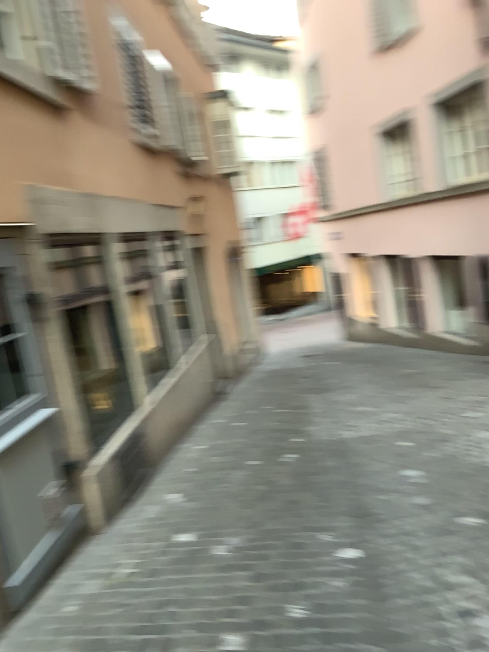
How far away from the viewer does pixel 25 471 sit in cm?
306

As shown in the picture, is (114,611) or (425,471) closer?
(114,611)

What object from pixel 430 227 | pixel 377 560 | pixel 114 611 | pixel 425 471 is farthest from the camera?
pixel 430 227

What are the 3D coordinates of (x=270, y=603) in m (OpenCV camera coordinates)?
(0.12, 1.37, 2.66)

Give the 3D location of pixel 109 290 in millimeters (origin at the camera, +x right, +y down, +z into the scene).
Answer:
(-1206, -299, 4828)

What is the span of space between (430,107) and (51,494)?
11.2ft

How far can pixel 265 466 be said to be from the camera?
4.73 meters

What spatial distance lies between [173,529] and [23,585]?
3.44ft

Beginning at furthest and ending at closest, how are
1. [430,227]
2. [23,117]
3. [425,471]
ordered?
[430,227], [425,471], [23,117]

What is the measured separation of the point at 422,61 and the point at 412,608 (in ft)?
11.0

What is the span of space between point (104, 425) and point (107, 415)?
126 mm

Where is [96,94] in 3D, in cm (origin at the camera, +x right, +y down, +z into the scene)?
(-134, -207, 490)

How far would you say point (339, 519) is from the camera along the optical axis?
3.51 meters

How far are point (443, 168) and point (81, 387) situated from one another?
9.74 ft

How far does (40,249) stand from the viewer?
139 inches

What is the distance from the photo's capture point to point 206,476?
468cm

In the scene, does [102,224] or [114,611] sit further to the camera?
[102,224]

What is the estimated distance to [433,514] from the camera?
11.0 ft

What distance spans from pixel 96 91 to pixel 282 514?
3932 mm

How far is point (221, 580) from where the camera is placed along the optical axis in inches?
115

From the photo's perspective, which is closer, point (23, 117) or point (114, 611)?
point (114, 611)

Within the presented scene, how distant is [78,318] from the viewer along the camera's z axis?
4168mm

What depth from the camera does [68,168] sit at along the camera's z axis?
420 cm
